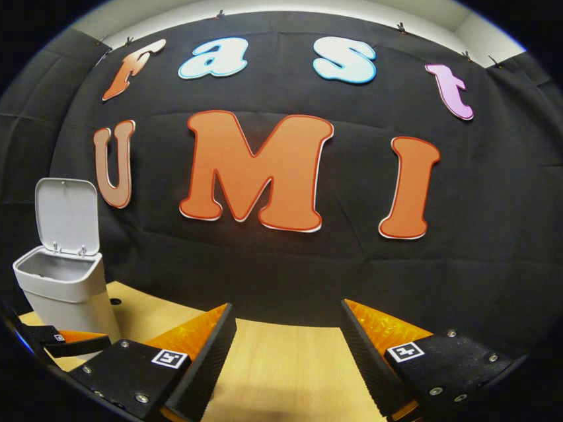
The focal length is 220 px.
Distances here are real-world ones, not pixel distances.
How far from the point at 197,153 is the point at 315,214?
1.094 ft

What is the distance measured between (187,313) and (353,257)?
0.557m

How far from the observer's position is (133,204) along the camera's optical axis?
519 millimetres

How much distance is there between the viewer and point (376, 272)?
50.2 cm

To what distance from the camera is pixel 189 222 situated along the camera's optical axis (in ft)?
1.666

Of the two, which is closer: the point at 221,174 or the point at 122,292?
the point at 221,174

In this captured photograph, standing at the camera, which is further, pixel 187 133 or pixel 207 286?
pixel 207 286

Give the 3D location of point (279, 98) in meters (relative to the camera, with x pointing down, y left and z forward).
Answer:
(-0.320, 0.005, 0.459)

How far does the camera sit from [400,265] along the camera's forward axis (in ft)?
1.611

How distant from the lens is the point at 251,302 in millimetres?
554

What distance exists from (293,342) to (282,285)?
20.8cm

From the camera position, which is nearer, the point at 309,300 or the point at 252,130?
the point at 252,130

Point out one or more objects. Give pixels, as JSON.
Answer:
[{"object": "bin", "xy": [67, 288]}]

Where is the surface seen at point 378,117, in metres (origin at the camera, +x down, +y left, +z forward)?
(-0.269, -0.246, 0.443)

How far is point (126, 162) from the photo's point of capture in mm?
471

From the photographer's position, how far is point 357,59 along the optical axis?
0.430 m

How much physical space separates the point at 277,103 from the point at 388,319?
0.528 meters

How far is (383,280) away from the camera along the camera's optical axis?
50.5cm
